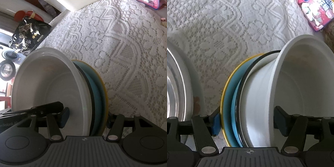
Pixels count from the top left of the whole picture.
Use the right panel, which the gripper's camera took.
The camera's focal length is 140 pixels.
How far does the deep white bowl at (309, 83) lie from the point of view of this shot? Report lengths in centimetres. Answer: Estimated at 17.7 cm.
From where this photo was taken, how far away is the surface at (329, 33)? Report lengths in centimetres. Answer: The camera is 33.7 cm from the surface at (329, 33).
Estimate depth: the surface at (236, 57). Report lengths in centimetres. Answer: The depth is 23.3 cm.
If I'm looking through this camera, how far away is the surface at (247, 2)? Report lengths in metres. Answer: Depth: 0.280 m.
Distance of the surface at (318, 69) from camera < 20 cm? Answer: Yep
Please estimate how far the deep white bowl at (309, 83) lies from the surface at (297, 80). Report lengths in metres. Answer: 0.017 m
